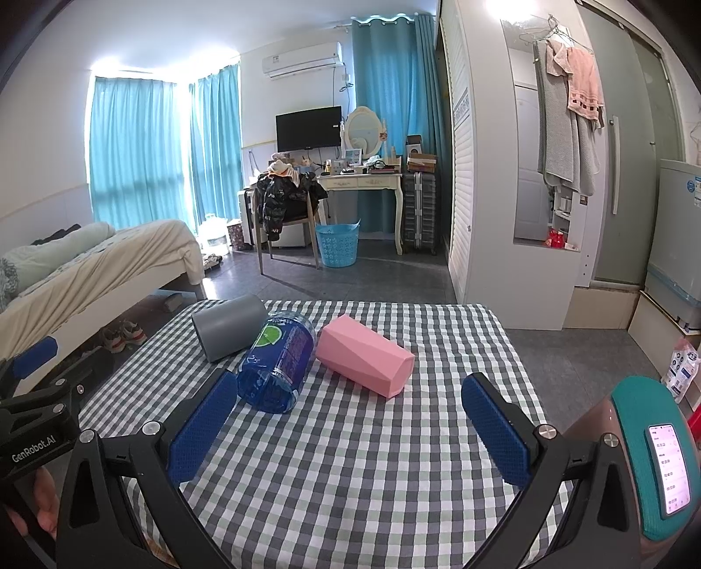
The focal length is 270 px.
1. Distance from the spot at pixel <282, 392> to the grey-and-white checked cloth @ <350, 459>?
around 9.1 cm
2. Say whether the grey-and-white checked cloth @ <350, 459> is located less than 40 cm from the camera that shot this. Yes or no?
yes
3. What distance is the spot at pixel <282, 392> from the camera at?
around 24.4 cm
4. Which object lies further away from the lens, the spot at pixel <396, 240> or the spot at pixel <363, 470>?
the spot at pixel <396, 240>
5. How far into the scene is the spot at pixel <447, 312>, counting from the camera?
around 41.7 cm
